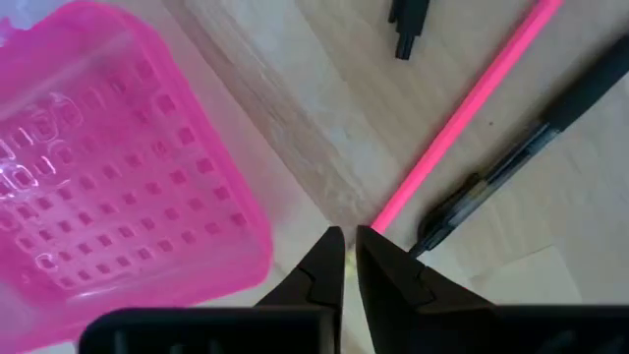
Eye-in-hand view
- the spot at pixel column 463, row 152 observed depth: 14.4cm
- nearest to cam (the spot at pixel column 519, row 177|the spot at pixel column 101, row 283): The spot at pixel column 519, row 177
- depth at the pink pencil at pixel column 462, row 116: 13.6cm
